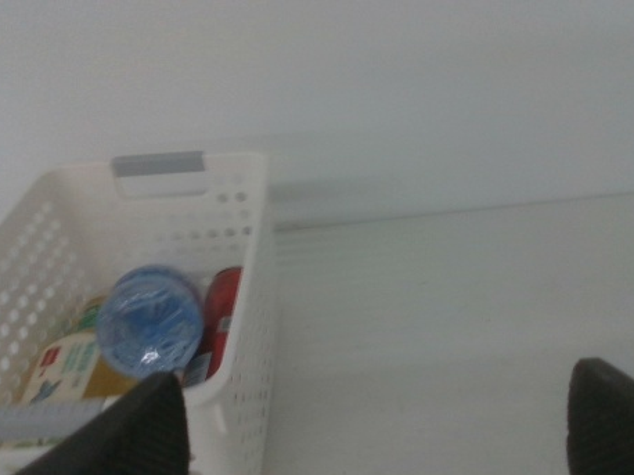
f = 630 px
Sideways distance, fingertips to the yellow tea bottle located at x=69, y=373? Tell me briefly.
Looks like 19.4 centimetres to the left.
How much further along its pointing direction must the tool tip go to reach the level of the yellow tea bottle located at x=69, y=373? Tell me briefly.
About 25.8 centimetres.
